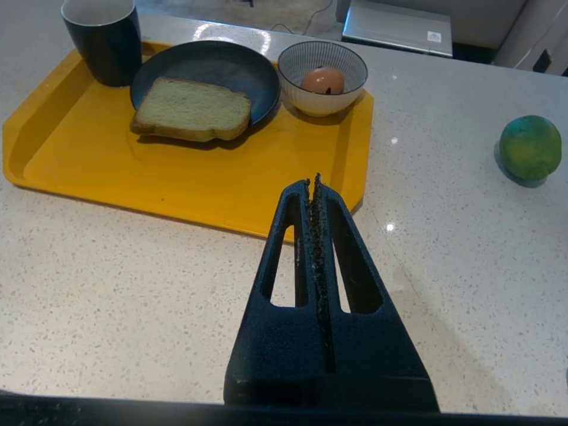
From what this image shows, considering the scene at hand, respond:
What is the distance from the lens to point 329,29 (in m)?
2.104

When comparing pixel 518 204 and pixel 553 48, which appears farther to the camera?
pixel 553 48

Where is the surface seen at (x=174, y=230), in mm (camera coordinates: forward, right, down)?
(401, -117, 19)

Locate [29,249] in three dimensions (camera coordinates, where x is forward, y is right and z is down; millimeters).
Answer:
(376, -261, 38)

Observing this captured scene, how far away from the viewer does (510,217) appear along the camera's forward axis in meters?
0.442

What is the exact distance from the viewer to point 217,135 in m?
0.451

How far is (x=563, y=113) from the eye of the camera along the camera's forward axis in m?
0.559

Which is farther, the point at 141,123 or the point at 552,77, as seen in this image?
the point at 552,77

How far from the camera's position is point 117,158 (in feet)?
1.485

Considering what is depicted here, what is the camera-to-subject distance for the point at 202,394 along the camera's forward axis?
31.4 cm

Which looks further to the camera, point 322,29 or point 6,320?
point 322,29

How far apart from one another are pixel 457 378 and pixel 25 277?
0.417 metres

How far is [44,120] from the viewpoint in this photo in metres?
0.465

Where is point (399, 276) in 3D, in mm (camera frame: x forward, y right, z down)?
(389, 117, 65)

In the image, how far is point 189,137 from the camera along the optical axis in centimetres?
45.0

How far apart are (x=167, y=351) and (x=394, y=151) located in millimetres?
355

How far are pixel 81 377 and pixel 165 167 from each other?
239 mm

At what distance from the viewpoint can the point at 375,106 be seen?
540 mm

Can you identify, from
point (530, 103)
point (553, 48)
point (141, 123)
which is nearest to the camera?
point (141, 123)

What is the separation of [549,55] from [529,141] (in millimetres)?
1358

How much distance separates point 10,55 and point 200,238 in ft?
1.503

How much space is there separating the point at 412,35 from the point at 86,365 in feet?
5.921

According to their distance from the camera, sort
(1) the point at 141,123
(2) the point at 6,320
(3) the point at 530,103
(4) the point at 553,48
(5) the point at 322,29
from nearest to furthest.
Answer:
(2) the point at 6,320
(1) the point at 141,123
(3) the point at 530,103
(4) the point at 553,48
(5) the point at 322,29
